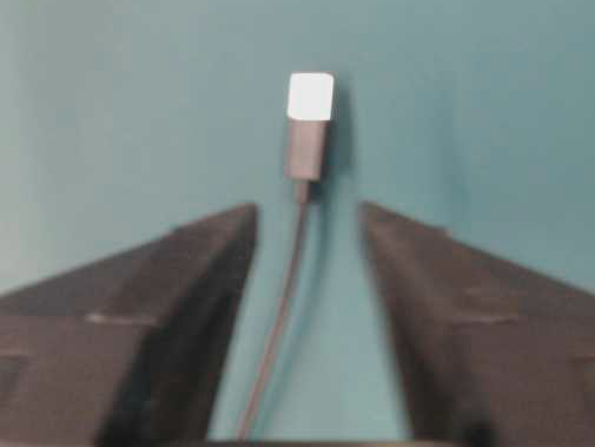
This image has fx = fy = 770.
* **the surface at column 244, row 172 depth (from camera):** 0.24 m
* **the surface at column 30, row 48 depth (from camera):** 0.24 m
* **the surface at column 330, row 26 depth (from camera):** 0.23 m
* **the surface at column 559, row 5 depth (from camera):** 0.22 m
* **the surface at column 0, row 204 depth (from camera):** 0.24 m
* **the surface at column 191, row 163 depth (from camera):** 0.24 m
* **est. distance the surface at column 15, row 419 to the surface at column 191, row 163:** 0.17 m
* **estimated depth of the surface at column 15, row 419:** 0.07 m
